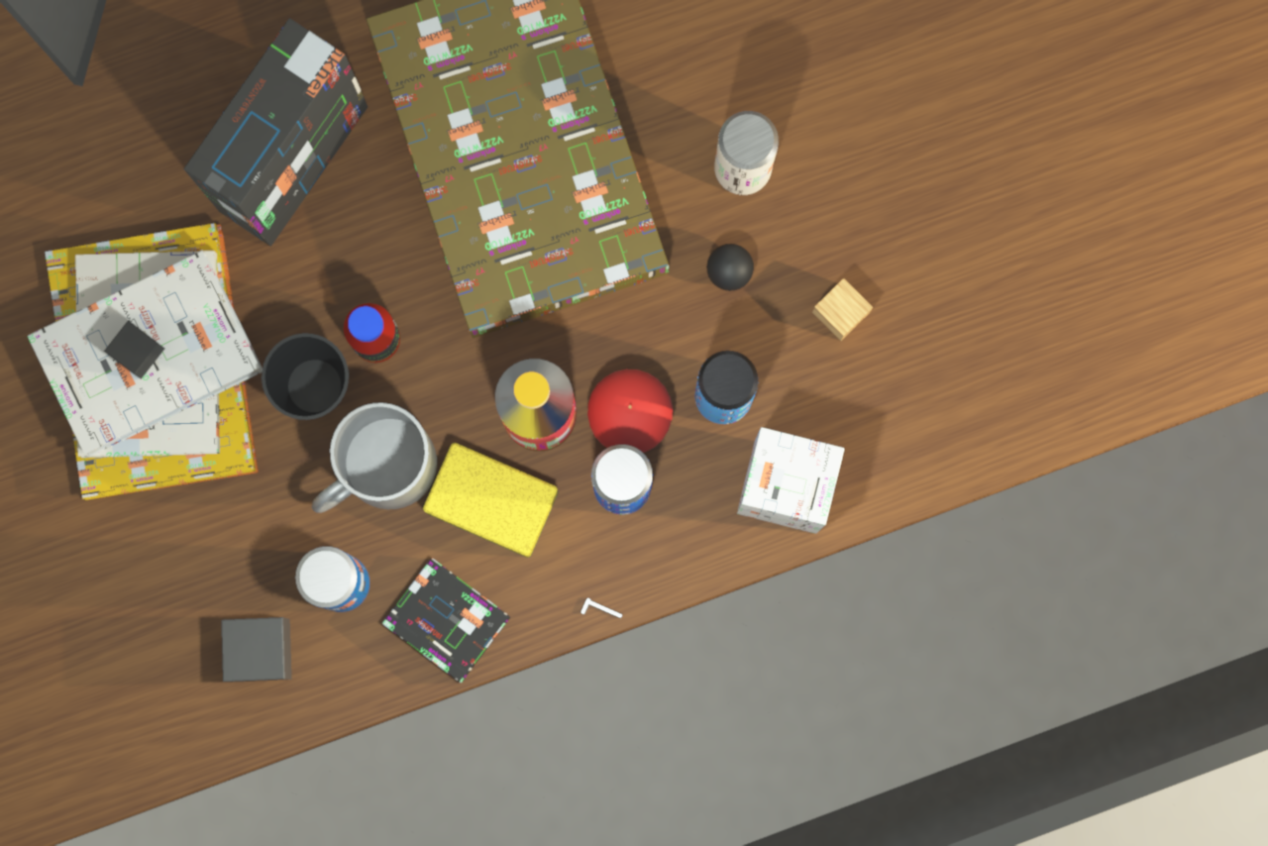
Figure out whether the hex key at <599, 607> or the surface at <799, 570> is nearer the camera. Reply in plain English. It looks like the hex key at <599, 607> is nearer.
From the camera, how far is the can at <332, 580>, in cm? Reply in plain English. 250 cm or so.
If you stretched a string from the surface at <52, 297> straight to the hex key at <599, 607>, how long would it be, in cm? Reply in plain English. I'd say 58 cm.
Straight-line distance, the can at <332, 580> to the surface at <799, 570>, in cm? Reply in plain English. Around 112 cm.
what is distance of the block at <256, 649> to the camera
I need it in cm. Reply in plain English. It's roughly 258 cm from the lens.
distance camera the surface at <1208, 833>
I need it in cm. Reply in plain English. 349 cm from the camera.
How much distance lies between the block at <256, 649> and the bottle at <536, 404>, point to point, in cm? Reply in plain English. Straight line: 36 cm.
